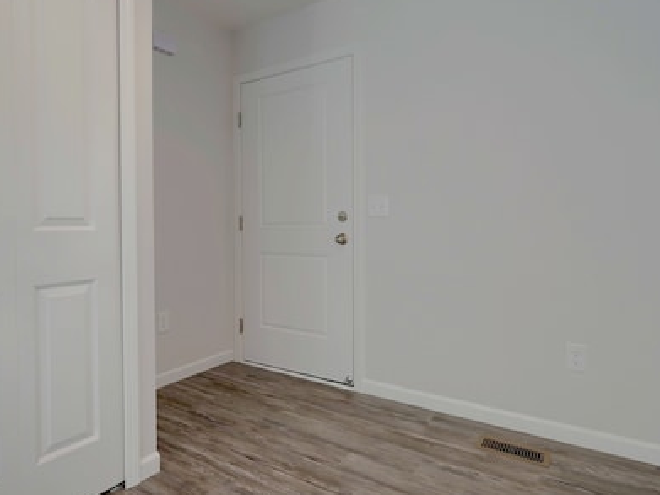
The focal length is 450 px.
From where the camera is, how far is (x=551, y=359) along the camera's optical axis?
7.67 feet

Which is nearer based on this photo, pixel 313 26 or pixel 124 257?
pixel 124 257

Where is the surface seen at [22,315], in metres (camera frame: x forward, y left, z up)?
(1.40, 1.03, -0.22)

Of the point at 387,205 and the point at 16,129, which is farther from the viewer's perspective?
the point at 387,205

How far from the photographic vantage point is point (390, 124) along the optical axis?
2.69 metres

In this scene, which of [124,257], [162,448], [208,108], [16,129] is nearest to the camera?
[16,129]

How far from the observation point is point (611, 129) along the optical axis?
215 cm

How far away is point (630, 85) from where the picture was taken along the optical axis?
2.10 m

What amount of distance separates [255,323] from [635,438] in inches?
87.9

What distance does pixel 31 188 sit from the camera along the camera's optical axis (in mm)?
1396

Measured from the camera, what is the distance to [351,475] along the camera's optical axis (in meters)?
1.94

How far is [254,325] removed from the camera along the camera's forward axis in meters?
3.30

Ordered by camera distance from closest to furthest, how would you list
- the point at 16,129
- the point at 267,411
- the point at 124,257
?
the point at 16,129 → the point at 124,257 → the point at 267,411

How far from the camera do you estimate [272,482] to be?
185 centimetres

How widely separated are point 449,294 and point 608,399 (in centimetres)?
83

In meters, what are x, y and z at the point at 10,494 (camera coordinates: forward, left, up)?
(1.39, 1.04, -0.80)

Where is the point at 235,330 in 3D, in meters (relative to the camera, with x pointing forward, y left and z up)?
(3.38, 0.74, -0.63)

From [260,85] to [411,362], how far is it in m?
2.12

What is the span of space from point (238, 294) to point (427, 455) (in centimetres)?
177

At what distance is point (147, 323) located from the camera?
1793 millimetres

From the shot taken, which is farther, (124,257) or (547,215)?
(547,215)

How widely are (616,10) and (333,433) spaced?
2.38 m

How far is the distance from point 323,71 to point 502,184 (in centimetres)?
133
